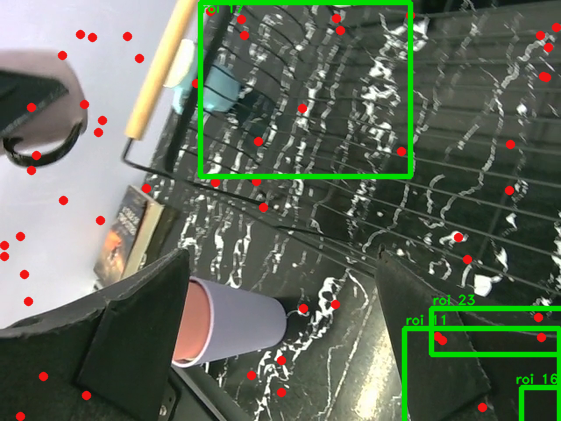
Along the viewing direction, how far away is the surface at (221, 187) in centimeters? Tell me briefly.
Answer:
57 cm from the camera.
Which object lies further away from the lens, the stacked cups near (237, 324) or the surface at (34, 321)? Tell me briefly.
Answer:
The stacked cups near (237, 324) sits farther back.
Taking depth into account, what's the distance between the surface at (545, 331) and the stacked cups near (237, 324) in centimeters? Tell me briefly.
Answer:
Looks like 31 cm.
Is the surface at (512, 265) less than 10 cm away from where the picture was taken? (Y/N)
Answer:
N.
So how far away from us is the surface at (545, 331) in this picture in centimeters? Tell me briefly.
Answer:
Depth: 6 cm.
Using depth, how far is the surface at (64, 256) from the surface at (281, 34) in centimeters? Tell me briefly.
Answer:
Somewhere around 62 cm.
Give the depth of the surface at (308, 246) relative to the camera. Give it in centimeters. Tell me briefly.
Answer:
It's about 43 cm away.
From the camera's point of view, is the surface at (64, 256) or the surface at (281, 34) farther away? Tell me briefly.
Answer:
Farther: the surface at (64, 256)
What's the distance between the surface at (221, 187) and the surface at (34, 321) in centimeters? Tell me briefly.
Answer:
I get 50 cm.
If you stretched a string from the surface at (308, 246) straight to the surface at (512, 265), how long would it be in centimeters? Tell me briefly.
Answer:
Best guess: 21 cm.
